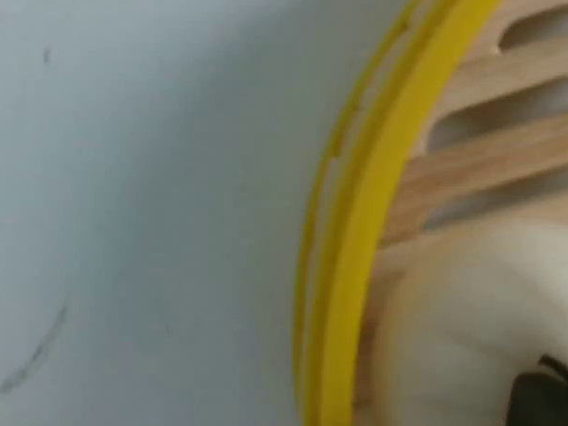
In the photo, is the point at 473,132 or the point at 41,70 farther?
the point at 41,70

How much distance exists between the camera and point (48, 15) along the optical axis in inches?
7.41

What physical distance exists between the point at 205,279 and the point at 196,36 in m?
0.055

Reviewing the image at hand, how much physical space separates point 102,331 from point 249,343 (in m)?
0.034

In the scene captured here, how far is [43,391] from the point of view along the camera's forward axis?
19.7cm

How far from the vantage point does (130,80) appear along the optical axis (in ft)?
0.624

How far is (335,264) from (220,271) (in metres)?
0.067

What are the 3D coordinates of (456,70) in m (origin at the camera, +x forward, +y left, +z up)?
(0.161, -0.032, 0.027)

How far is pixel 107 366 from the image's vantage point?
0.197 m

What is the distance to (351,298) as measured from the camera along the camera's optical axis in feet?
0.435

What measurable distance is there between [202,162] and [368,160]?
6.8 cm

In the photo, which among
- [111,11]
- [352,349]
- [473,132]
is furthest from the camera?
[111,11]

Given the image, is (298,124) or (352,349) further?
(298,124)

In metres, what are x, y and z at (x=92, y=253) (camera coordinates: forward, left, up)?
(0.194, 0.044, -0.009)

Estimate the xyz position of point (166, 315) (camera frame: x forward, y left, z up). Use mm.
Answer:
(196, 27, -24)

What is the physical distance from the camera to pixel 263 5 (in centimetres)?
18.9

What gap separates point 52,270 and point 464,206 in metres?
0.093

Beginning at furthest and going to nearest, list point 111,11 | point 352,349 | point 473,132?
point 111,11 → point 473,132 → point 352,349

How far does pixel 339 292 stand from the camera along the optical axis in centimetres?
13.2

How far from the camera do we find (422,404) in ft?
0.452

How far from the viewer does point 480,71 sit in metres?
0.161

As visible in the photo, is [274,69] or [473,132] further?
[274,69]

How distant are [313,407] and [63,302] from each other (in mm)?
81
